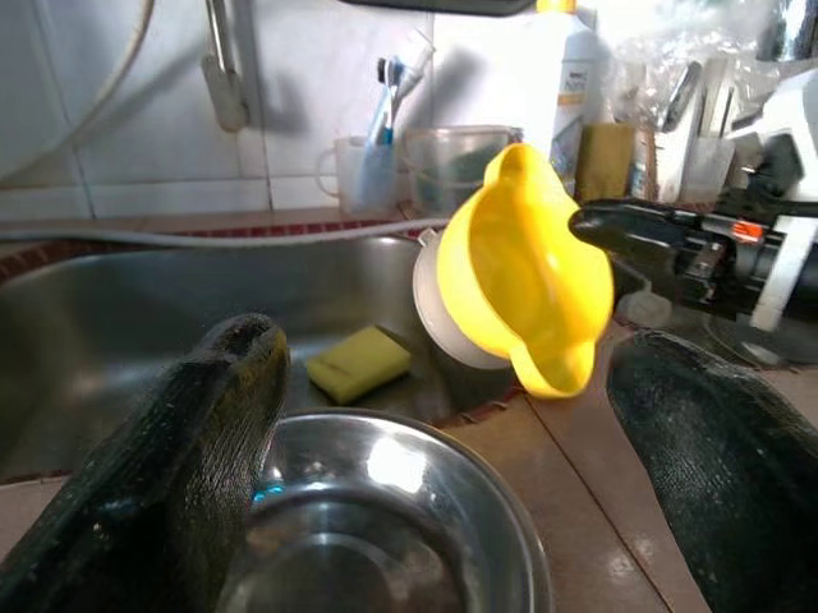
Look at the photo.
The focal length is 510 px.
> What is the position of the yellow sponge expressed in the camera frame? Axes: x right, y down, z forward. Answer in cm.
(-5.3, 5.9, 53.9)
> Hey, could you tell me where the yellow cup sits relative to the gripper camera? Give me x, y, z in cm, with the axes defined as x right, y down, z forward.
(7.1, -0.9, 32.6)
